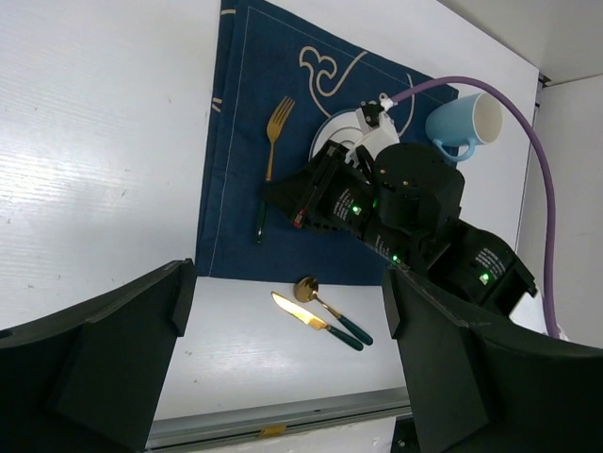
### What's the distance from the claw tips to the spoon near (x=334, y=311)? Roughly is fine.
446 millimetres

